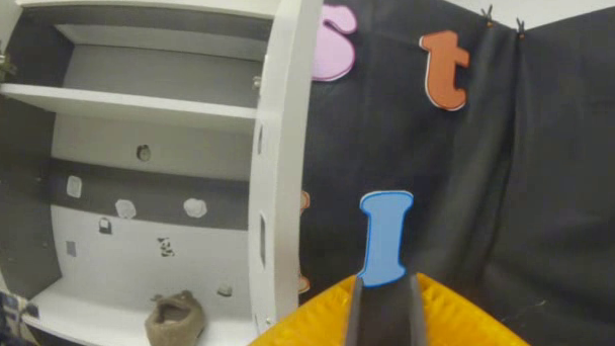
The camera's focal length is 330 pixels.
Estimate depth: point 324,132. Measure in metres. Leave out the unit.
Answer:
0.777
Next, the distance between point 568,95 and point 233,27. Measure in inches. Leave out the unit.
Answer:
37.3
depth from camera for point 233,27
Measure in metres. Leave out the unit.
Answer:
0.469
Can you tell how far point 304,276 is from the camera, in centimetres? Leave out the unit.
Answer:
76.4
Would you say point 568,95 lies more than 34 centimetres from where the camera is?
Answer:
Yes.
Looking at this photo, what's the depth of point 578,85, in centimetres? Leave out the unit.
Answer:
69.8
